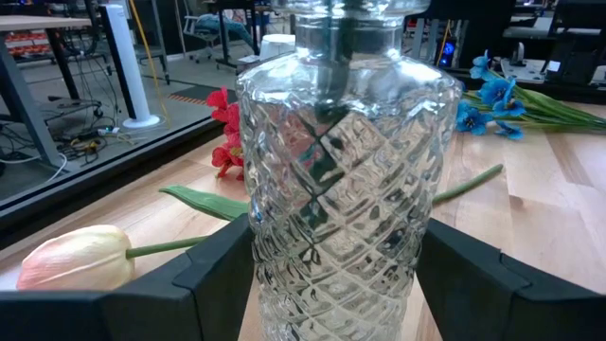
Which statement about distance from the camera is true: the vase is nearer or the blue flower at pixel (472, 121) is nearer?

The vase is nearer.

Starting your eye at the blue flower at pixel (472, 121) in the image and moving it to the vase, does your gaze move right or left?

Left.

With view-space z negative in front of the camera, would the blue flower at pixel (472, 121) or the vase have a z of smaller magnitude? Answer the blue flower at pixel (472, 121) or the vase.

The vase.

